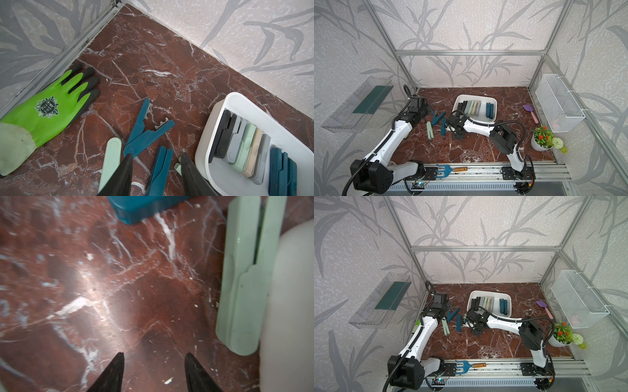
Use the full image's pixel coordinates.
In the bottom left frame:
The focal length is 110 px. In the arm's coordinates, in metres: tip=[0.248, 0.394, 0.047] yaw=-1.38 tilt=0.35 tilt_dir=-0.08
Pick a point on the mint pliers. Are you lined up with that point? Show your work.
Mint pliers: at (243, 281)
Where the gripper would land: (151, 336)
Gap right in the picture ≈ 0.085 m
Gap up in the picture ≈ 0.062 m
Picture right, in the arm's axes = (cos(yaw), sin(yaw)) = (cos(-1.38), sin(-1.38)) = (0.190, -0.982)
Picture up, in the arm's axes = (-sin(yaw), cos(yaw)) = (0.982, 0.190)
Move = gap right · picture right + gap up · picture up = 0.085 · (0.190, -0.982) + 0.062 · (0.982, 0.190) = (0.077, -0.072) m
Goal = tip + move = (0.248, 0.394) + (0.077, -0.072) = (0.325, 0.322) m
Length of the move = √(0.077² + (-0.072)²) = 0.105 m
Lined up (within 0.02 m)? 0.105 ≥ 0.02, so no
